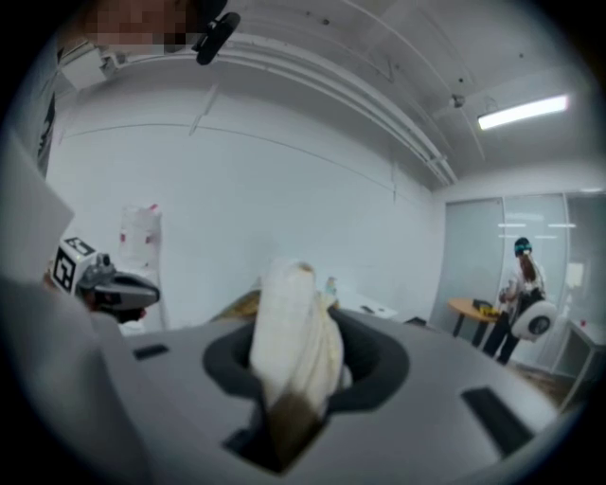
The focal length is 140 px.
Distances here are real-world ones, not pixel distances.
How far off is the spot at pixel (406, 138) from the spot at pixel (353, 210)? Somewhere around 1.248 m.
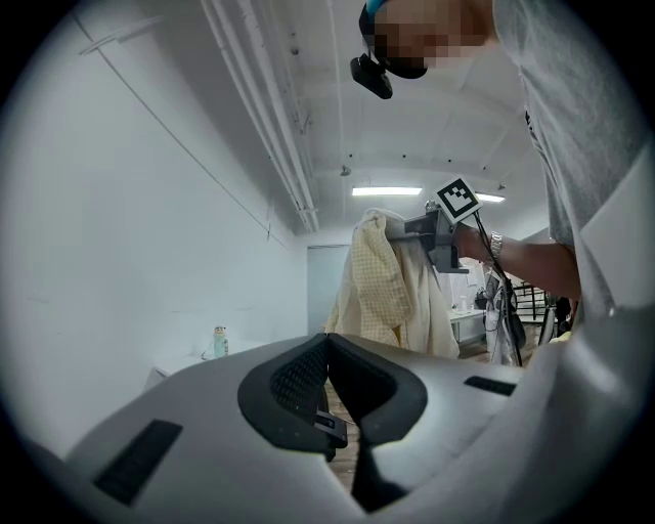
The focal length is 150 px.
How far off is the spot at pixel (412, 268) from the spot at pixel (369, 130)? Somewhere around 2.986 m.
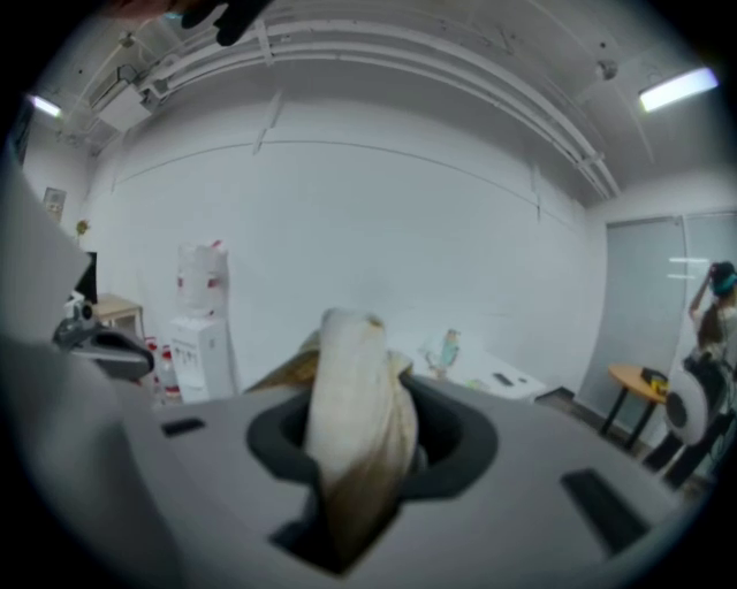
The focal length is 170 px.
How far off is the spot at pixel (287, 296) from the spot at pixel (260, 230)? Somewhere around 0.481 m.
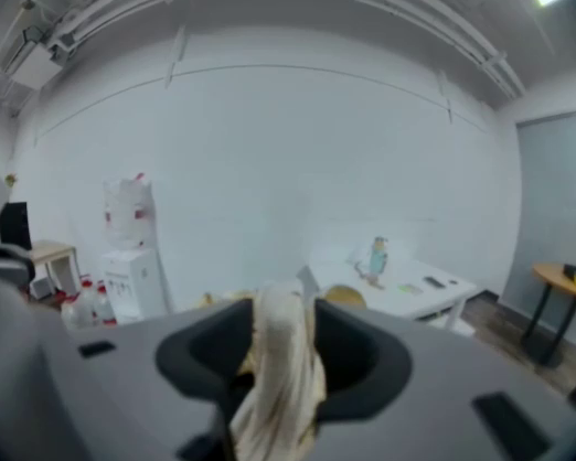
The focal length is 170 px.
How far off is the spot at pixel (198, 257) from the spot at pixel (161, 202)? Somewhere around 0.475 m.
